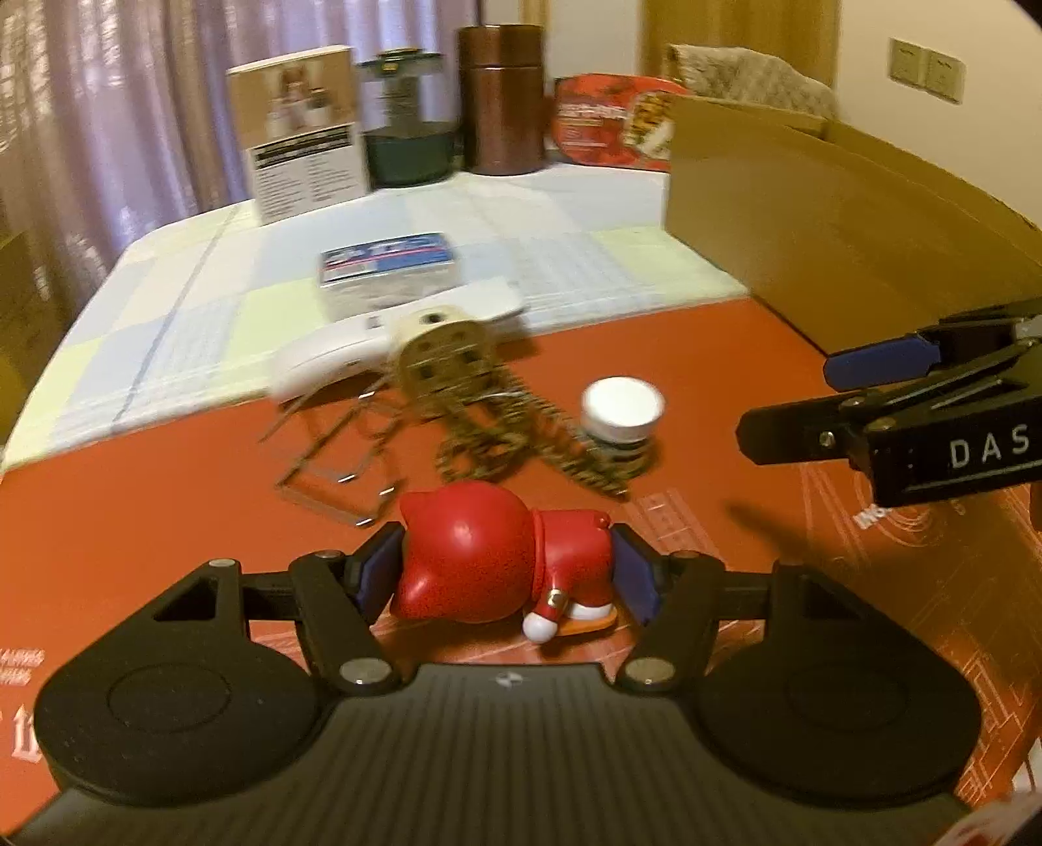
**Question:** camera frame is x right, y down, z forward. where is the red figurine, in cm?
**Answer:** (-0.4, 3.9, 12.7)

**Question:** What are the coordinates, in cm, of the white-capped jar in a camera-centered frame with axes x right, y down, z forward?
**Answer:** (4.4, -0.2, 18.8)

